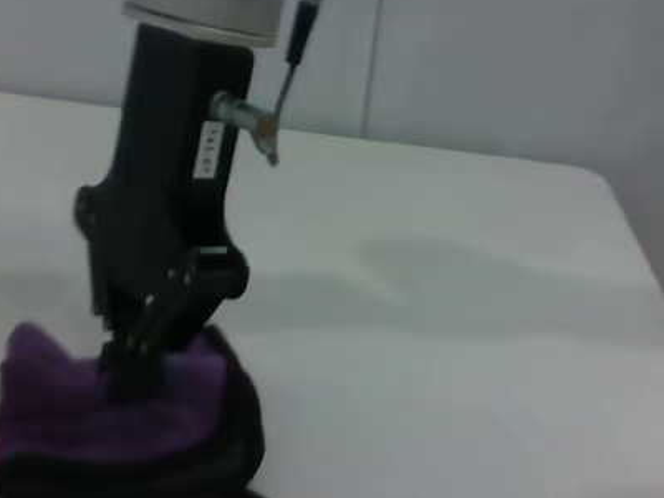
The spot at pixel (x=186, y=273) is how far from the camera?
0.37 meters

how far away is the spot at pixel (x=479, y=272) from the camera in this shot
0.61 meters

Let me know whether the spot at pixel (x=118, y=354) is farther from the camera than 0.3 meters. Reply YES or NO.
YES

hey which is further back, the spot at pixel (x=199, y=477) or the spot at pixel (x=580, y=131)
The spot at pixel (x=580, y=131)

Range to the spot at pixel (x=509, y=55)?
0.80 meters

what is distance of the spot at pixel (x=45, y=129) to the camera
0.76 meters

If I drew a straight line from the spot at pixel (x=479, y=272) to the spot at pixel (x=199, y=477), how long would it be?
0.28 meters

